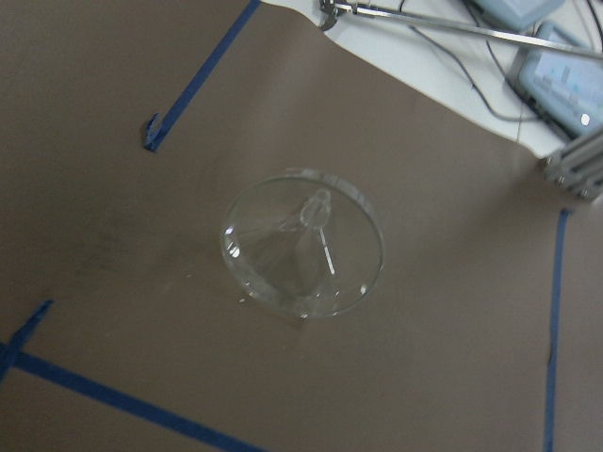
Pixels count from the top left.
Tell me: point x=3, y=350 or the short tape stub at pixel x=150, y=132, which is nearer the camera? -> point x=3, y=350
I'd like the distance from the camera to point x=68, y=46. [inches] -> about 14.5 in
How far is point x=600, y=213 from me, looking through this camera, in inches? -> about 19.5 in
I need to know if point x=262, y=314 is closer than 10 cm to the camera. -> no
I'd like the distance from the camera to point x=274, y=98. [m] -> about 0.415 m
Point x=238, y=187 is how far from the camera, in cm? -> about 36.7 cm
